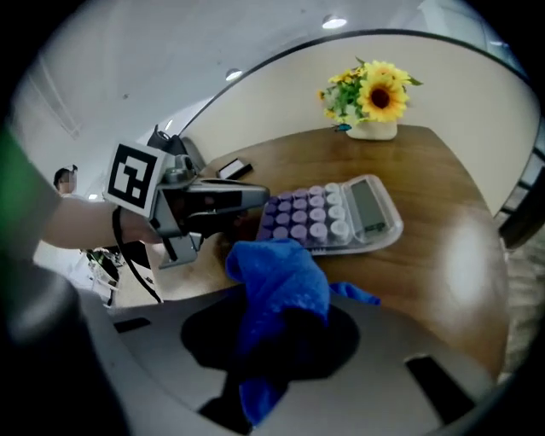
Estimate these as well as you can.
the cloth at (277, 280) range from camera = 7.3 cm
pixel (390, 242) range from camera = 9.0 cm
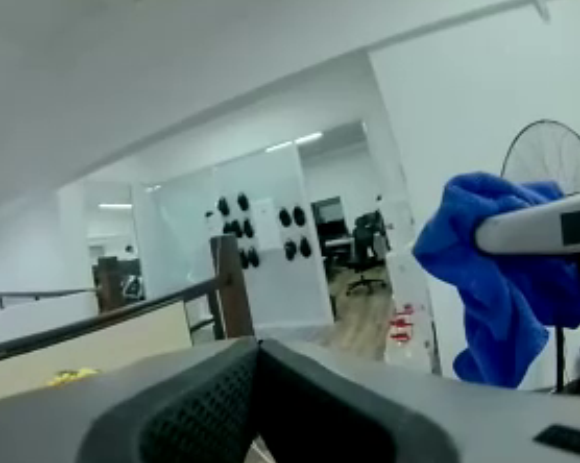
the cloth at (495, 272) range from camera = 18.3 cm
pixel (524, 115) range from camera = 139.9 cm
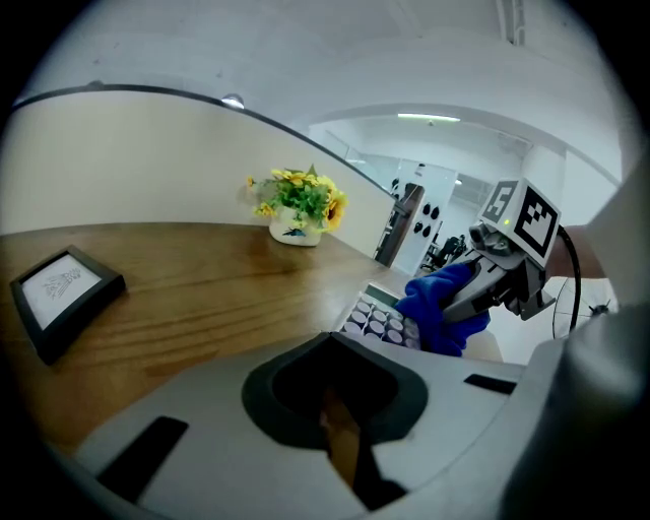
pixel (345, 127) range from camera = 288.8 cm
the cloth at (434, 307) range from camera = 15.2 cm
